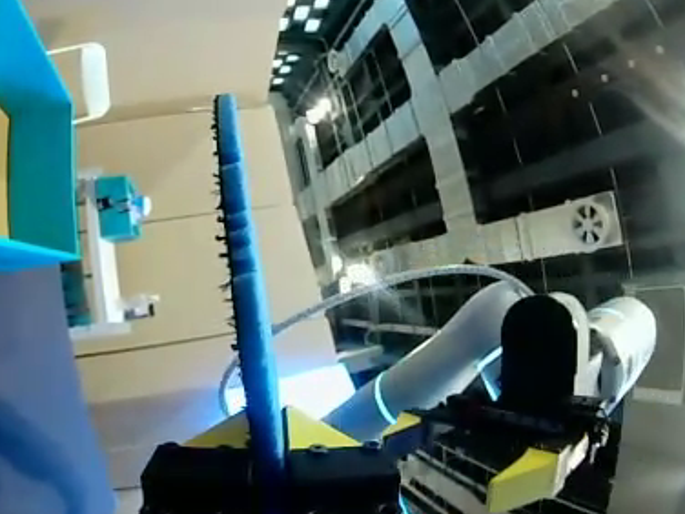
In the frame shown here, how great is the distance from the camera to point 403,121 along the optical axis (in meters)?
5.411

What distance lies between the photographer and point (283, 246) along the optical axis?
2423mm

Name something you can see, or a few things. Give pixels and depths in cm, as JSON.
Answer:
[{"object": "insole", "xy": [243, 268], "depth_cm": 9.1}]

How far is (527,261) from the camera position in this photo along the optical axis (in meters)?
4.286

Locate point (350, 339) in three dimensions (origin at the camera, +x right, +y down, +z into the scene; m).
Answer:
(0.171, 1.508, 6.953)

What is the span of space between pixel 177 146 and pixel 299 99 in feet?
18.209

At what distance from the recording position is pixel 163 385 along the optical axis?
1.895 metres

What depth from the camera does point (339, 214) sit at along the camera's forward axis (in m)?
7.251

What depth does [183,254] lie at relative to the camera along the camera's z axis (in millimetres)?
2167

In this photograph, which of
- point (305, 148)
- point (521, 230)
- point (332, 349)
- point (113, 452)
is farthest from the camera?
point (305, 148)

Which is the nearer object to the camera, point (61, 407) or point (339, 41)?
point (61, 407)

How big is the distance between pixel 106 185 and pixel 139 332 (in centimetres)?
88.5

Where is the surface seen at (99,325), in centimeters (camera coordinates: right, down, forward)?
(-108.2, 31.4, 146.7)

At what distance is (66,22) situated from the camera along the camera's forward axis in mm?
1416

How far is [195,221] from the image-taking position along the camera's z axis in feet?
7.405

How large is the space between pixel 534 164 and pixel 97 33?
430.0cm

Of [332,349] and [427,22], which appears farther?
[427,22]

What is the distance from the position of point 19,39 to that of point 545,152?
452.9cm
